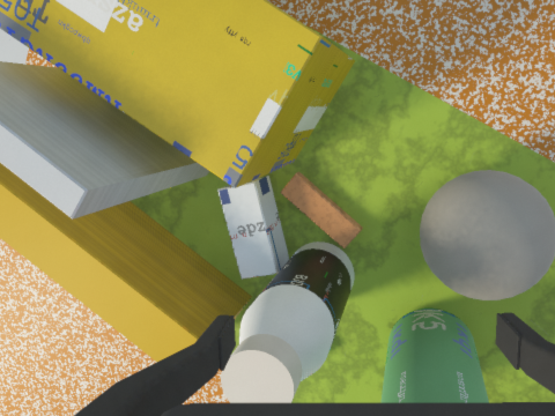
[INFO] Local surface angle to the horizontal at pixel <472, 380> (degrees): 89 deg
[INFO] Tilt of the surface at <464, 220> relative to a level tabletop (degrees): 37 deg
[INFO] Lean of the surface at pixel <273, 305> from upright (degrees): 20 deg
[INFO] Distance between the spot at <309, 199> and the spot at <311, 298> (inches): 3 in
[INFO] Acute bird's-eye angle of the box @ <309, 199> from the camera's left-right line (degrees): 39 deg
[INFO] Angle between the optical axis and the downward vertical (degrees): 21 deg
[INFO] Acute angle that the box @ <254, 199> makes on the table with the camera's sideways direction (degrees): 76 deg
